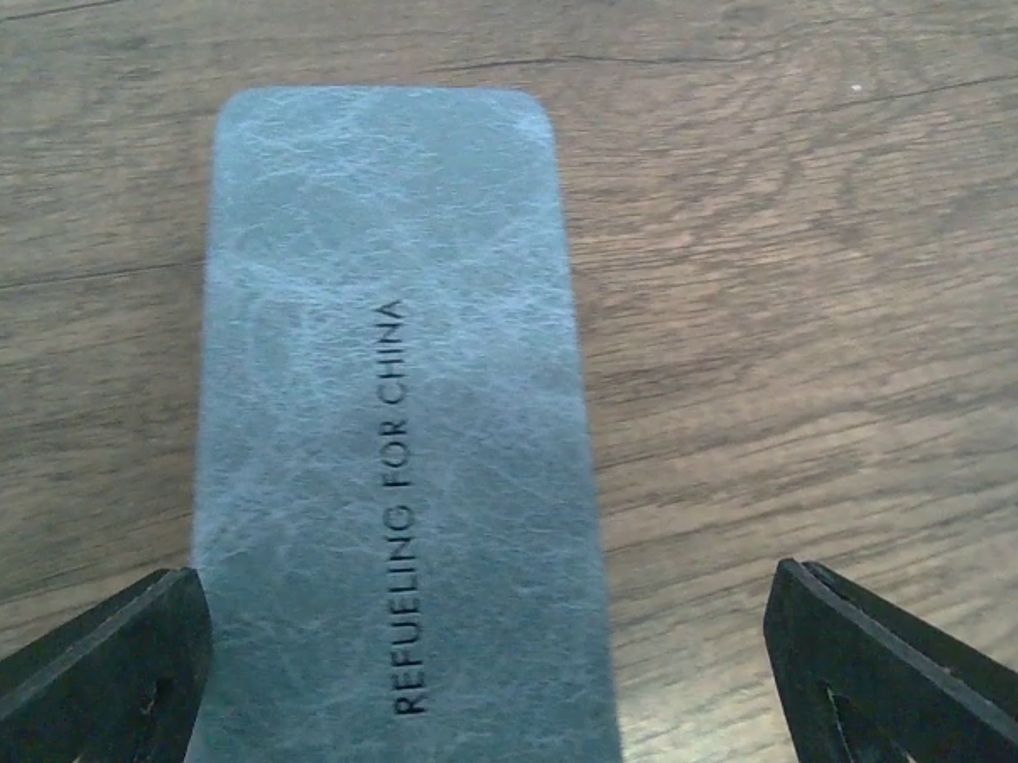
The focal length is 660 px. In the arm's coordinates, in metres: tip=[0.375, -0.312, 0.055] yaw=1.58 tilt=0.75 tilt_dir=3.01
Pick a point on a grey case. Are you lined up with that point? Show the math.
Grey case: at (397, 552)
Spot straight below the gripper: (481, 601)
Offset right in the image ≈ -0.014 m
Offset up in the image ≈ 0.007 m
Image right, in the arm's axes = (cos(yaw), sin(yaw)) = (cos(1.58), sin(1.58)) = (-0.009, 1.000)
Image up, in the arm's axes = (-sin(yaw), cos(yaw)) = (-1.000, -0.009)
Move = offset right * image right + offset up * image up = -0.014 * (-0.009, 1.000) + 0.007 * (-1.000, -0.009) = (-0.007, -0.014) m
Target = tip + move = (0.375, -0.312) + (-0.007, -0.014) = (0.368, -0.326) m
Distance to move = sqrt((-0.007)^2 + (-0.014)^2) = 0.016 m
Lined up (within 0.02 m)? 0.016 < 0.02, so yes
